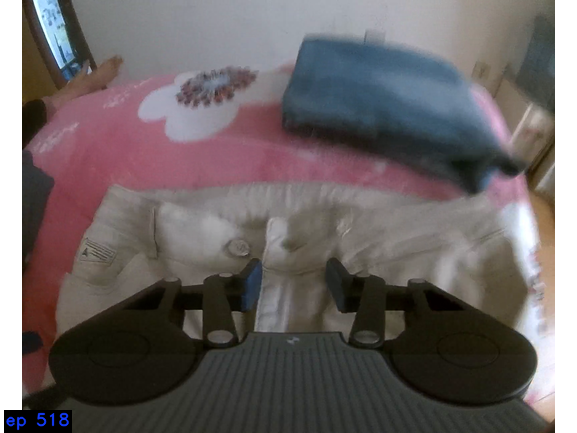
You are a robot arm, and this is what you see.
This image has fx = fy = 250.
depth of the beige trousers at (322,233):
16 centimetres.
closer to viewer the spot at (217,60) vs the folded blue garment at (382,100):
The folded blue garment at (382,100).
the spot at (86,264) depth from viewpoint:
16 centimetres.
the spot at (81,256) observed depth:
16 centimetres.
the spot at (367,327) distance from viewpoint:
6 centimetres.
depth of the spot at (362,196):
18 centimetres.
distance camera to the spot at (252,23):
86 centimetres.
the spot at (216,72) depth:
35 centimetres.
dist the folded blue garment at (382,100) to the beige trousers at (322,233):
12 centimetres.
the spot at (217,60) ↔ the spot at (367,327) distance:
133 centimetres.
